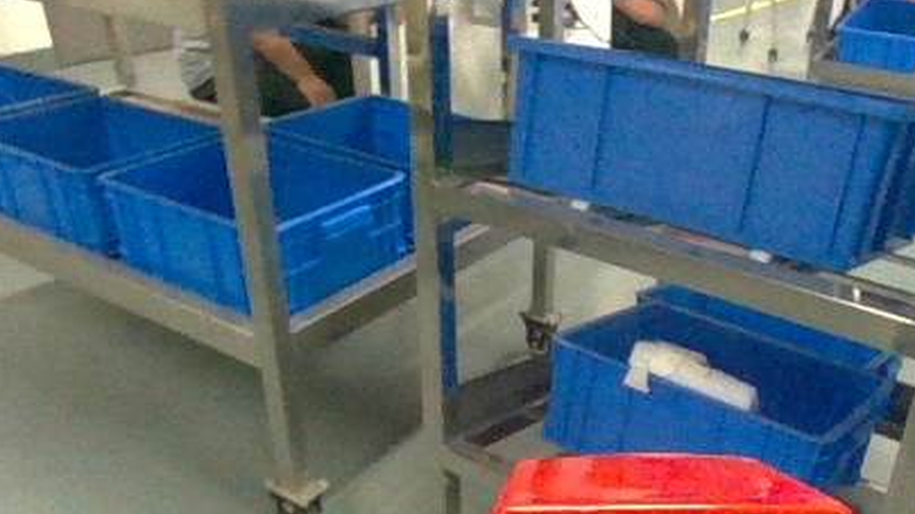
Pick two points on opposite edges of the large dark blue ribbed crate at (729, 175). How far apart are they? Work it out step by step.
Real size ≈ 17.3 cm
Opposite edges: (718, 236), (748, 75)
Size in the image = √((748 − 718)² + (236 − 75)²) = 164 px
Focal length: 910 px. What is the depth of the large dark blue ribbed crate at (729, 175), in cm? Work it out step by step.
Depth = focal length × real size / size in the image = 910 × 17.3 / 164 = 96.0 cm
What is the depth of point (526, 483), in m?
0.084
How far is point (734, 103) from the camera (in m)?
0.955
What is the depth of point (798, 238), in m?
0.964
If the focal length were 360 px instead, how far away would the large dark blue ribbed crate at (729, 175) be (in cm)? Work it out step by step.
Depth = focal length × real size / size in the image = 360 × 17.3 / 164 = 38.0 cm
